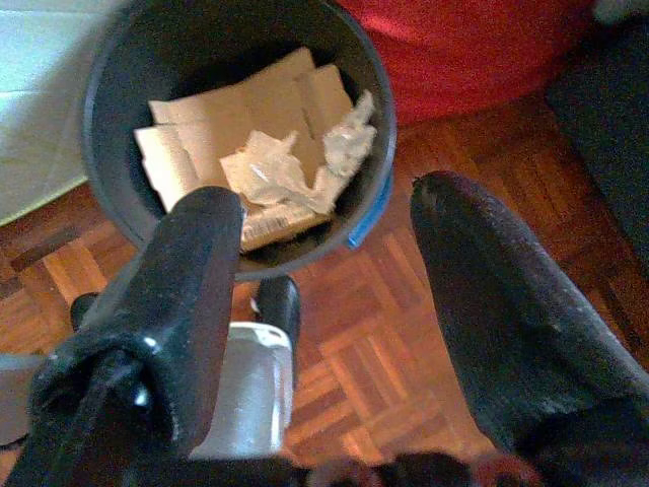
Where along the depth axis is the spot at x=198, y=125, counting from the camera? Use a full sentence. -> The camera is separated from the spot at x=198, y=125 by 443 mm.
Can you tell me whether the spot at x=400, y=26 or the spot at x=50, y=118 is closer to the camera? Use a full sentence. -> When the spot at x=400, y=26 and the spot at x=50, y=118 are compared by distance to the camera, the closer is the spot at x=400, y=26.
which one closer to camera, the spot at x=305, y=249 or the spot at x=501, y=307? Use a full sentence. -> Of the spot at x=305, y=249 and the spot at x=501, y=307, the one in front from the camera's view is the spot at x=501, y=307.
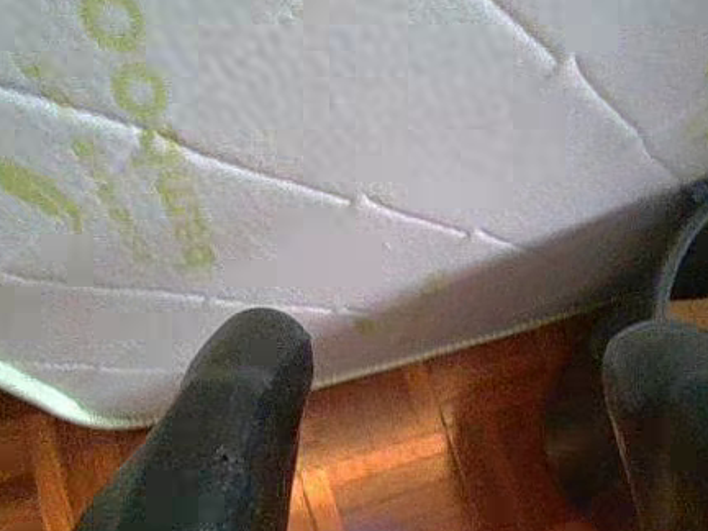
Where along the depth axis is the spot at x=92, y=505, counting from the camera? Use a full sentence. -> The camera is separated from the spot at x=92, y=505 by 64 mm.
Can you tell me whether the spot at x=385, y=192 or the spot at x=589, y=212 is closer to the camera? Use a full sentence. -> When the spot at x=385, y=192 and the spot at x=589, y=212 are compared by distance to the camera, the closer is the spot at x=385, y=192.
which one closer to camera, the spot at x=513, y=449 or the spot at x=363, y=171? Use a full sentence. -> Of the spot at x=513, y=449 and the spot at x=363, y=171, the one in front from the camera's view is the spot at x=363, y=171.
